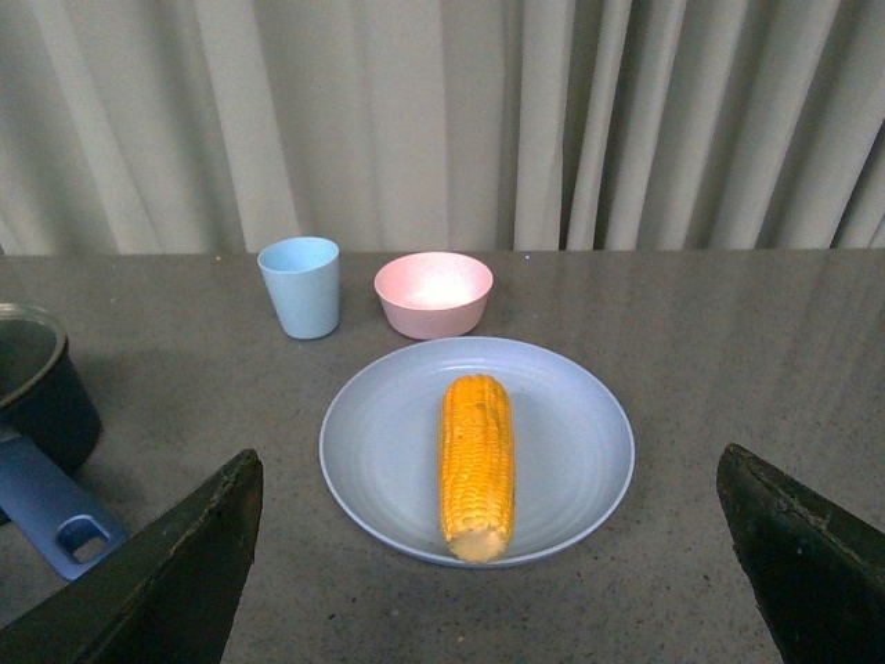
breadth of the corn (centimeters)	4.7
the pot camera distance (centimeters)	37.9
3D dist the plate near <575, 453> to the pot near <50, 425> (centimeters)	37.3
